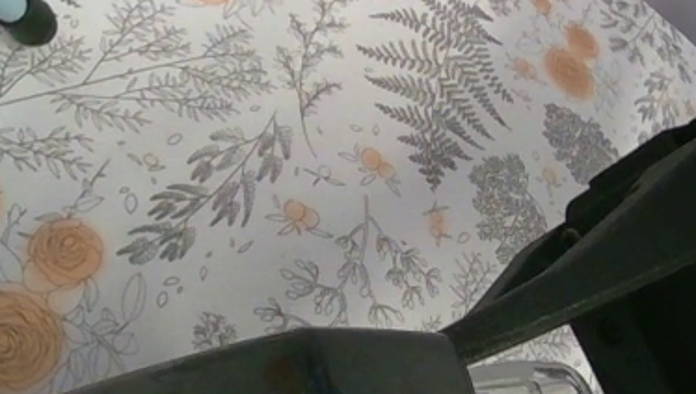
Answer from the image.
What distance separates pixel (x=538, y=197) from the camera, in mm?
452 millimetres

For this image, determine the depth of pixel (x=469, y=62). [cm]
48 centimetres

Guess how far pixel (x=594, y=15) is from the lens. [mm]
580 millimetres

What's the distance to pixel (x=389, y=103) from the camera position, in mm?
429 millimetres

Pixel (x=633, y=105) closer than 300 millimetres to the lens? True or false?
False

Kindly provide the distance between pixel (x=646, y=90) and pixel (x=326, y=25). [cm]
26 centimetres

